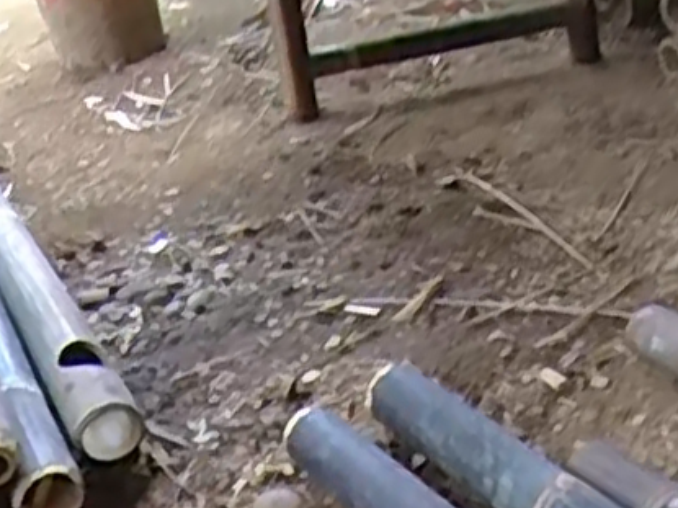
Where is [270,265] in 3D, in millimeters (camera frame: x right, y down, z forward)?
(-88, 15, 1335)

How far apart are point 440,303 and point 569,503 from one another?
0.435 m

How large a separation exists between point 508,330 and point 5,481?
544 mm

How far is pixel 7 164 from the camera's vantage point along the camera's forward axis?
1713mm

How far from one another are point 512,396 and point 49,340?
473mm

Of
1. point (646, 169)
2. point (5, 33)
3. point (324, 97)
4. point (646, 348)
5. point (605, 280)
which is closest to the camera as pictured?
point (646, 348)

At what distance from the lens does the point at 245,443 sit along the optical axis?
100.0cm

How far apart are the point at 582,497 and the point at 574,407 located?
22.9 cm

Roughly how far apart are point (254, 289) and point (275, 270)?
0.058m

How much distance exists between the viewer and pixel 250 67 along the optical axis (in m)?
1.980

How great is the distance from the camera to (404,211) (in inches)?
55.44

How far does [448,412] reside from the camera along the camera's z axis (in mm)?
905

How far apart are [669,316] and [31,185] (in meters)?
1.020

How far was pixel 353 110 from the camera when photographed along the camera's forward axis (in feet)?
5.865

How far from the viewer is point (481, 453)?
0.860m

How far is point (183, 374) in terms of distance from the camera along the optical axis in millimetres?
1123

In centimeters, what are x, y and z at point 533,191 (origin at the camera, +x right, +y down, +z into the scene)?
(25.7, -8.2, 138.7)

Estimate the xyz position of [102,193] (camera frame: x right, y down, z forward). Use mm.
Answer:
(-361, -92, 1572)

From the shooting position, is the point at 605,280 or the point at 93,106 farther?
the point at 93,106

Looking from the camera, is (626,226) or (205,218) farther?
(205,218)

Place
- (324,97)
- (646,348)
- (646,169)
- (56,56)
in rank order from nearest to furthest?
(646,348) → (646,169) → (324,97) → (56,56)

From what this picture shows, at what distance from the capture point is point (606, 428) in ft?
3.244

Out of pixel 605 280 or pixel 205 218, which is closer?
pixel 605 280
